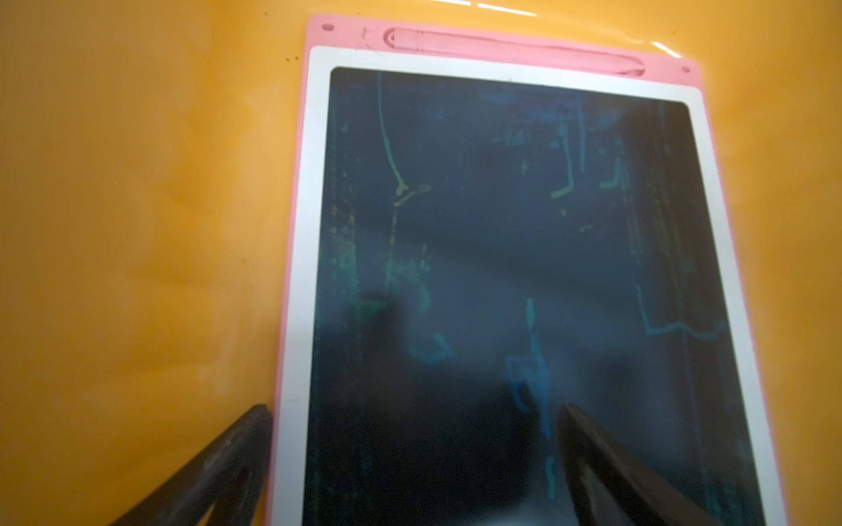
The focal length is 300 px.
Lining up the fingers on the tablet means moving them 0.037 meters to the right and 0.030 meters up.
